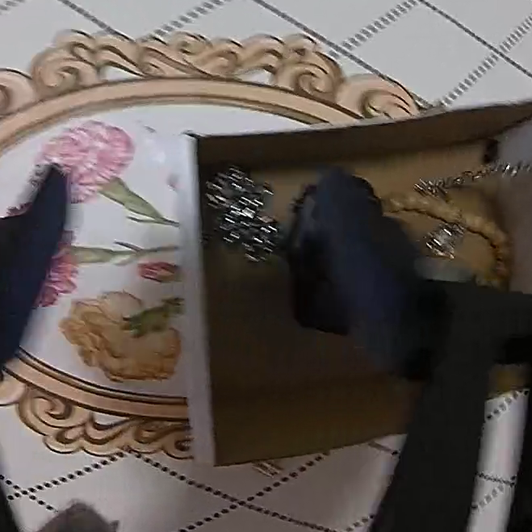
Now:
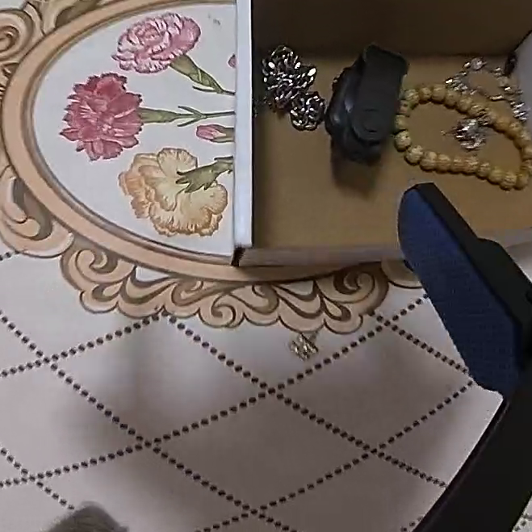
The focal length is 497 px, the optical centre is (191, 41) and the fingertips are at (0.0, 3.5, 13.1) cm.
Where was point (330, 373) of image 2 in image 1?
[297, 483]
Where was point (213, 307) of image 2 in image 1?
[177, 443]
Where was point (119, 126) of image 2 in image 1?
[53, 268]
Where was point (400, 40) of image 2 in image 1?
[368, 151]
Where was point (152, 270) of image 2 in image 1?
[110, 414]
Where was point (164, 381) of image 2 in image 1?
[139, 504]
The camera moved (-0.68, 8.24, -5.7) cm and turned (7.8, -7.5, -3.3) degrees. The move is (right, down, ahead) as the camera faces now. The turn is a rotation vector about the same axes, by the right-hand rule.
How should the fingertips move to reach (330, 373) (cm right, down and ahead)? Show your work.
Match in image 1: (297, 483)
Lens distortion: too large to triangulate
Depth ~ 18.2 cm
Right of the camera ~ 6.3 cm
Down from the camera ~ 15.0 cm
Offset = (right, down, depth) - fingertips = (6.3, 15.0, 18.2) - (0.0, 3.5, 13.1) = (6.3, 11.5, 5.1) cm
Between the fingers? no
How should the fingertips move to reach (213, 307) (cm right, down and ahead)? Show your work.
Match in image 1: (177, 443)
Lens distortion: too large to triangulate
Depth ~ 20.1 cm
Right of the camera ~ 1.0 cm
Down from the camera ~ 12.0 cm
Offset = (right, down, depth) - fingertips = (1.0, 12.0, 20.1) - (0.0, 3.5, 13.1) = (1.0, 8.5, 7.0) cm
Between the fingers? no
